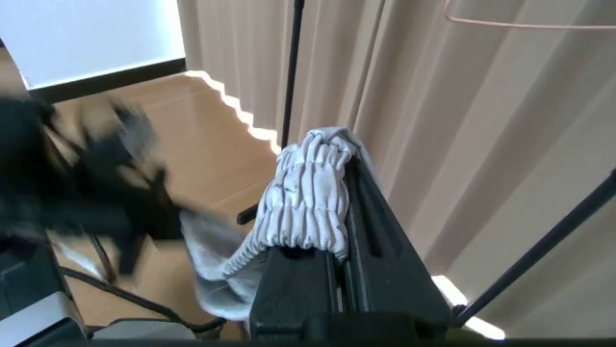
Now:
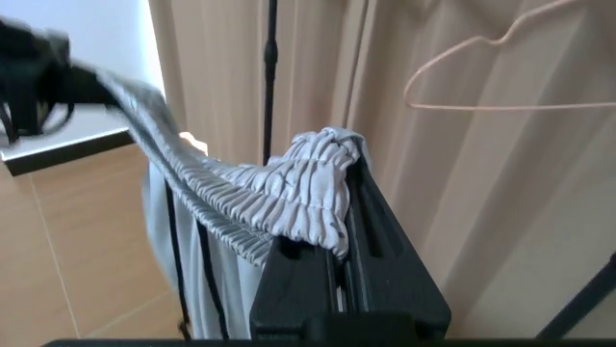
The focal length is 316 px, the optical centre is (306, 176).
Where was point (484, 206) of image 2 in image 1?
[501, 141]
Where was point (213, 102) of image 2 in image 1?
[236, 35]
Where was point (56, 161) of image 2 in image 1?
[78, 92]
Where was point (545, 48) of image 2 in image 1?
out of view
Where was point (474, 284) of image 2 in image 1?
[481, 216]
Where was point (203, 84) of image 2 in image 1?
[226, 15]
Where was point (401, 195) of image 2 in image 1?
[421, 130]
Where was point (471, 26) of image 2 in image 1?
out of view
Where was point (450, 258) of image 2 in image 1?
[461, 192]
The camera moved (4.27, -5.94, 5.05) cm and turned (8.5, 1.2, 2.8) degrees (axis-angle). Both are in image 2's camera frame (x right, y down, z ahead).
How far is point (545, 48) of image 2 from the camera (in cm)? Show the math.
Match in image 1: out of view, so can't triangulate
Depth ≈ 49.1 cm
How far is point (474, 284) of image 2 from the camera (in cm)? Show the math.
Match in image 1: (481, 216)
Lens distortion: small
Corrected for the turn = (481, 216) rotated by (-8.5, -1.2, -2.8) degrees = (480, 255)
Shift in y = 255 - 284 = -29 px
Pixels from centre = 255 - 176 = 79 px
Depth = (focal length * move down - pixels from centre * move ahead) / shift = (316 * (-5.94) - 79 * 5.05) / (-29) = (-1877.04 - 398.95) / (-29) = -2275.99 / (-29) = 78.5 cm
